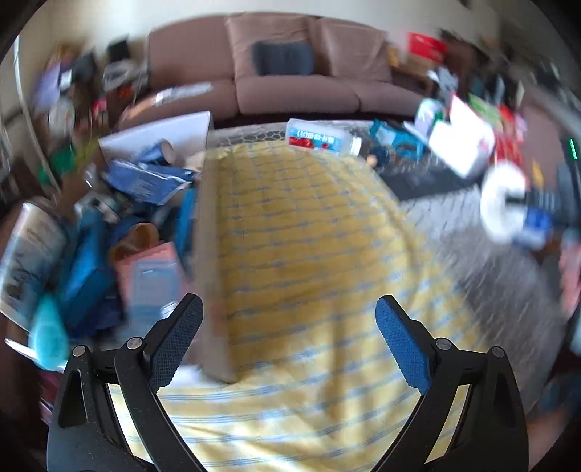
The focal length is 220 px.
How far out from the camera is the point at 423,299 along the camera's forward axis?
0.800 ft

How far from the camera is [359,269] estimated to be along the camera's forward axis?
27.3cm

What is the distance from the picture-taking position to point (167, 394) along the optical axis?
158 millimetres

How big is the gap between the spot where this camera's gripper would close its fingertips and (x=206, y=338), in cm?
7.8

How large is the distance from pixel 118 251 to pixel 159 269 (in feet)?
0.19

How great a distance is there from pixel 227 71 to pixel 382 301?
1.53m

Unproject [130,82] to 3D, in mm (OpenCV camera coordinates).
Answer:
(-841, -808, 765)

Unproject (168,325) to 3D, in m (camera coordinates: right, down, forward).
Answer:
(-0.049, 0.037, 0.076)

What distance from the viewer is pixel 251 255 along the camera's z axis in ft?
0.91

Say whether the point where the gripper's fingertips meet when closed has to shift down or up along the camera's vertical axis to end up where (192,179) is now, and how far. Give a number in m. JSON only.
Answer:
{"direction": "up", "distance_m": 0.092}

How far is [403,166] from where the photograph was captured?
1.514ft

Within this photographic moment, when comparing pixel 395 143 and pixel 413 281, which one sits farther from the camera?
pixel 395 143

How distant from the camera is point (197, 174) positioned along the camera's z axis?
0.22 m

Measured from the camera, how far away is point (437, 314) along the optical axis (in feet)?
0.75

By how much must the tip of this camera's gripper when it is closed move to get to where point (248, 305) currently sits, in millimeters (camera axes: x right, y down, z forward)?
(-43, 44, 104)

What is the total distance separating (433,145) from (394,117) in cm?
76.6

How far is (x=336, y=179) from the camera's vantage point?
39.8 cm

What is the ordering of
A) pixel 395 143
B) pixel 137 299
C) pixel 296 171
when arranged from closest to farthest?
pixel 137 299
pixel 296 171
pixel 395 143

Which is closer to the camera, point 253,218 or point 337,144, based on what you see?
point 253,218

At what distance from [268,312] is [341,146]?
0.36 meters

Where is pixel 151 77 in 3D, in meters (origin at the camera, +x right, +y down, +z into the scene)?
(-0.899, -1.034, 1.000)

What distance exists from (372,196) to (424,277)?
16.8cm

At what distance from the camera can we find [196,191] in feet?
0.67

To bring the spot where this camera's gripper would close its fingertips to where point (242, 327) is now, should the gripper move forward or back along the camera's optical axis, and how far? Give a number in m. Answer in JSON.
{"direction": "forward", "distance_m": 0.088}

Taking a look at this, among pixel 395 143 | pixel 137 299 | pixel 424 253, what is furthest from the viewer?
pixel 395 143

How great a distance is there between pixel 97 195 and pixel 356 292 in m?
0.41

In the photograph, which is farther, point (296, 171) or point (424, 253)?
point (296, 171)
